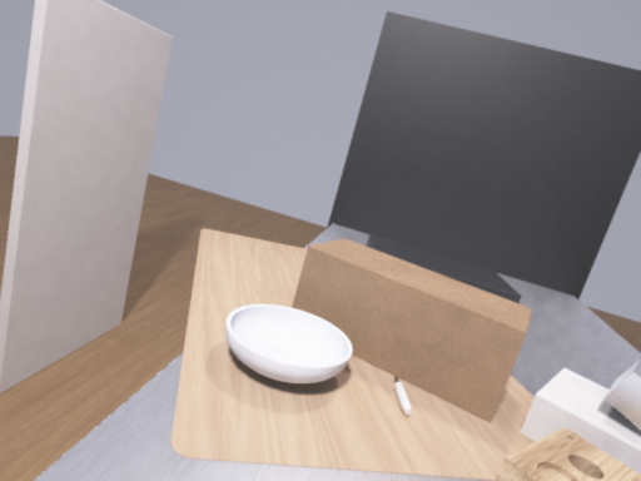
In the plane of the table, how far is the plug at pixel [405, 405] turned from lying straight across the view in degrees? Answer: 88 degrees
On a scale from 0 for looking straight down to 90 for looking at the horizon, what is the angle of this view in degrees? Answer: 77 degrees
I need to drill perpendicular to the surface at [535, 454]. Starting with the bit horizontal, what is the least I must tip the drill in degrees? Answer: 90 degrees
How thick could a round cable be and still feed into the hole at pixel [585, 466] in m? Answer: 0.024 m
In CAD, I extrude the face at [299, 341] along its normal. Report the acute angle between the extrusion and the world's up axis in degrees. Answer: 31 degrees
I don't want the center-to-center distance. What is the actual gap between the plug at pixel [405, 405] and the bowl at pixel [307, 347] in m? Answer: 0.054 m
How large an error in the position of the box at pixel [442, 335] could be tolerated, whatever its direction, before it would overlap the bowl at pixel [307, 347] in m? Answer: 0.024 m
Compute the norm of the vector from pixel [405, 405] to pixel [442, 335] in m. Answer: 0.076 m
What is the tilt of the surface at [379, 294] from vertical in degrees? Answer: 0 degrees
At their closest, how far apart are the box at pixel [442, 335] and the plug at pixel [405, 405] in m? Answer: 0.010 m
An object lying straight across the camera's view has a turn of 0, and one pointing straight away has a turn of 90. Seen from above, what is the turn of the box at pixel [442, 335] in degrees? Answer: 28 degrees
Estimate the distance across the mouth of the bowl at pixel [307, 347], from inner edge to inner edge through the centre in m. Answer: 0.107 m
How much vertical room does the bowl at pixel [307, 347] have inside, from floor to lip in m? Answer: 0.030 m
